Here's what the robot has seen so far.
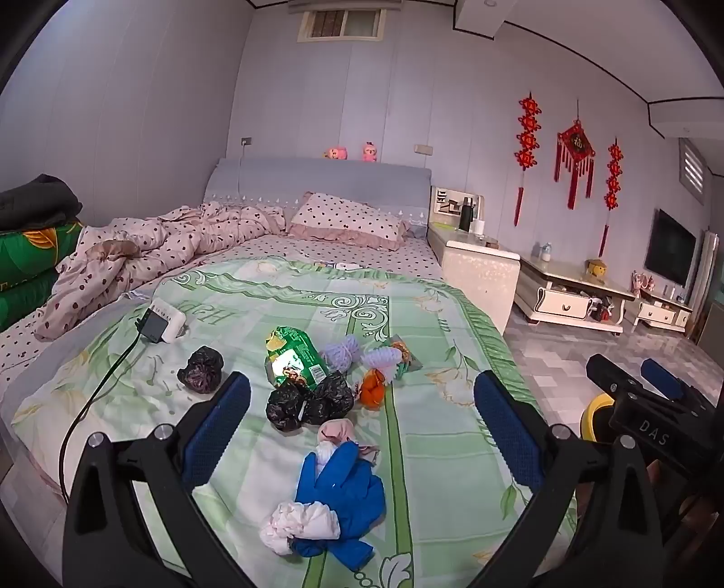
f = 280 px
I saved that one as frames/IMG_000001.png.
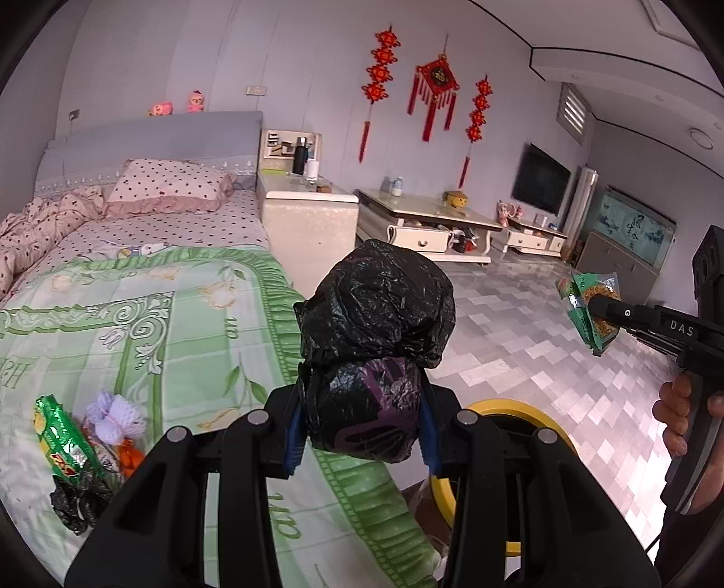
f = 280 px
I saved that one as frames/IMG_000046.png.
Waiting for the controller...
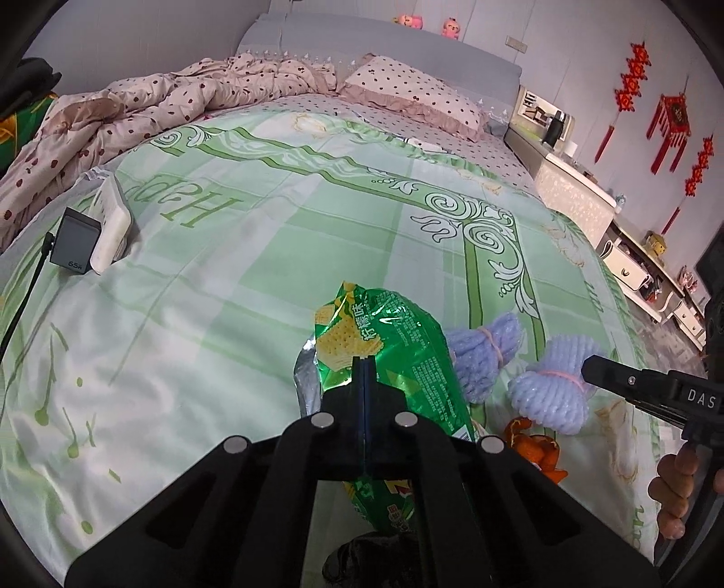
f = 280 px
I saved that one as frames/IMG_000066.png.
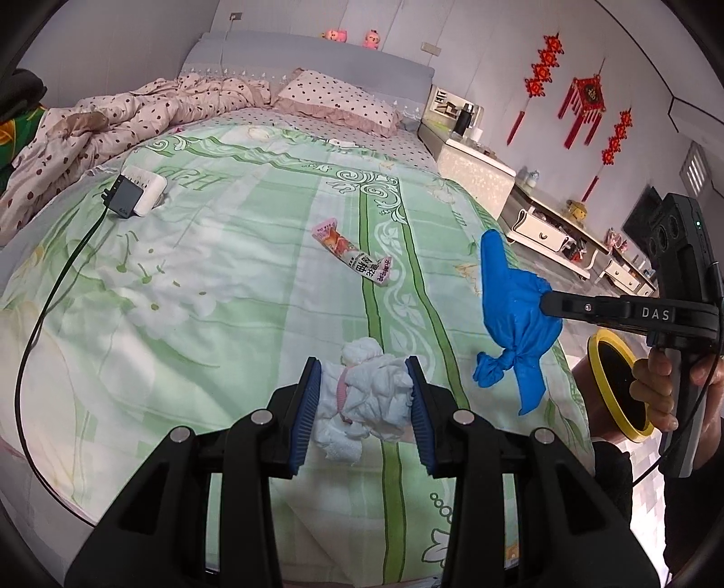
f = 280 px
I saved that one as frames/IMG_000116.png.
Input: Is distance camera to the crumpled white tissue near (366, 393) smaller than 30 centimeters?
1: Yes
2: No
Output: 1
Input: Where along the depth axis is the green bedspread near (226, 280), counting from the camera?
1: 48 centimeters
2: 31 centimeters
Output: 2
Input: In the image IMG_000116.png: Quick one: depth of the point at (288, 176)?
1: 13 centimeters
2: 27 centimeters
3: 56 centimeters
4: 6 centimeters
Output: 3
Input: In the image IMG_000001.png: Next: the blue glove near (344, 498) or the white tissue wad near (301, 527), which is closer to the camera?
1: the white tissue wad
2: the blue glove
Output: 1
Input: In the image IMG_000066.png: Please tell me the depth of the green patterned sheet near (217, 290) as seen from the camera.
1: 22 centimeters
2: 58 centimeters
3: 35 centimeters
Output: 1
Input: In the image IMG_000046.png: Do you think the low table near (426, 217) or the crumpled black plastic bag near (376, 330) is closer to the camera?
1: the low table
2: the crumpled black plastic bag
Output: 2
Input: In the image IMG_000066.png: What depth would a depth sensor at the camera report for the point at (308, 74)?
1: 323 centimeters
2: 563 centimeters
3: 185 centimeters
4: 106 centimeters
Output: 4
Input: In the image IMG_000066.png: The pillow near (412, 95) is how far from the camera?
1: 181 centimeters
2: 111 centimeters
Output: 2
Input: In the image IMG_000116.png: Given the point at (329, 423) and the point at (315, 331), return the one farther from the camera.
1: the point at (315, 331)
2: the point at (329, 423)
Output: 1
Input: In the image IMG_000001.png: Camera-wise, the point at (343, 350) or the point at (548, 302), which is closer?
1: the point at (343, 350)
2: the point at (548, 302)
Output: 1
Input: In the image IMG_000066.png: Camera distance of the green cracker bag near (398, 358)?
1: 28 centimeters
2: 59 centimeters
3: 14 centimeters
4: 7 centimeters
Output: 3
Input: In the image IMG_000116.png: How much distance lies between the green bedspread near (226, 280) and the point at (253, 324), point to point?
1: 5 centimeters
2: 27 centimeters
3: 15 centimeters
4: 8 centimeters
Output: 4
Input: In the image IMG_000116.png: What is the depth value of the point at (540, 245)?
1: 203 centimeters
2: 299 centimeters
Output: 1
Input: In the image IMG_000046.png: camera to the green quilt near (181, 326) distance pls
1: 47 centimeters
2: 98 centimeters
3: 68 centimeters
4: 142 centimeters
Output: 1
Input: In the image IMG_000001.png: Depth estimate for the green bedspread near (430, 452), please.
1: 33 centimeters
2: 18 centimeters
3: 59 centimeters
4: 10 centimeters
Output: 1
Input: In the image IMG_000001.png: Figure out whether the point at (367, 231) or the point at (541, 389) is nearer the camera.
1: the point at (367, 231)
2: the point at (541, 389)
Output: 2
